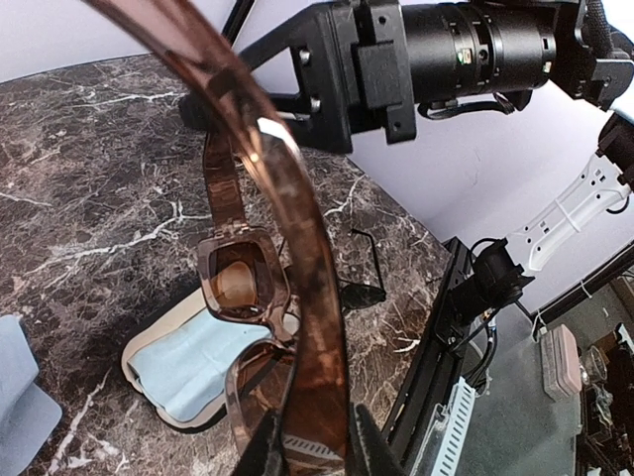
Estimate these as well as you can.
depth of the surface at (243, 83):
6.6 cm
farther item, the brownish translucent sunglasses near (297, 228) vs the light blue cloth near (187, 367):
the light blue cloth
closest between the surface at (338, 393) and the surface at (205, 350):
the surface at (338, 393)
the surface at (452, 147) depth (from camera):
62.9 cm
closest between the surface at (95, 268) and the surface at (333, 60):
the surface at (333, 60)
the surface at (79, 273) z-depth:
27.2 cm
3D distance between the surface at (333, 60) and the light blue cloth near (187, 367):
25.5 cm
